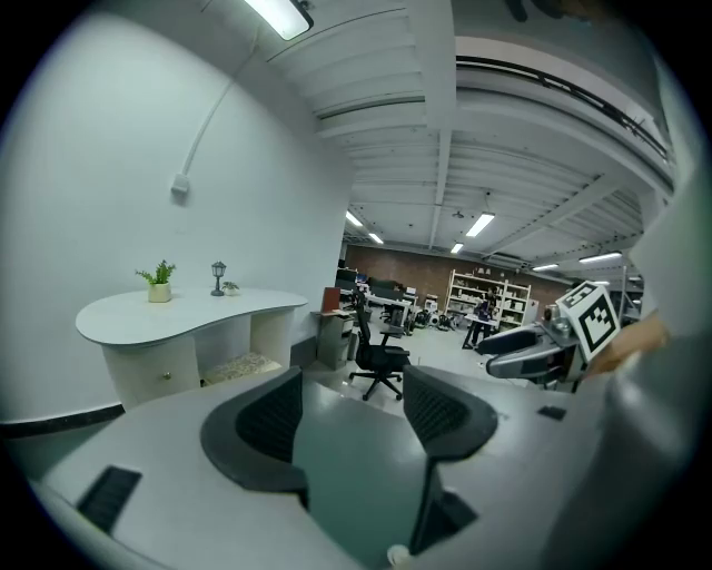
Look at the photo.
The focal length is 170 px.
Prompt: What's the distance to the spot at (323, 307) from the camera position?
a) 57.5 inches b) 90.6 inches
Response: b)

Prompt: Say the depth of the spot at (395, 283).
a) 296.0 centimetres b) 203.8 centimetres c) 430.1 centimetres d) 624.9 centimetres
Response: c)

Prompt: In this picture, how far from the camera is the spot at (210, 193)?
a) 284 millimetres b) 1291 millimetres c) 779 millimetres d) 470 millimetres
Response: c)

